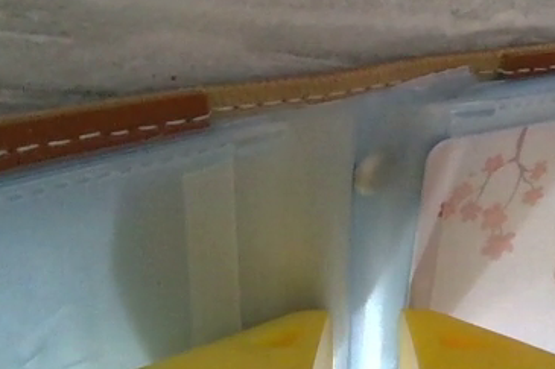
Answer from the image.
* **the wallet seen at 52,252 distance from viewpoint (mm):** 66
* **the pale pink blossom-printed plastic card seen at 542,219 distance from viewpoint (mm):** 94
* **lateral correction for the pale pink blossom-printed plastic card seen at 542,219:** right
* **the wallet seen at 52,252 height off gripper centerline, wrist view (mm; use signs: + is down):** -30
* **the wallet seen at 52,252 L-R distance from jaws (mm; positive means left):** 35
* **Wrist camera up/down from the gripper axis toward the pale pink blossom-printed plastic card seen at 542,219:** up
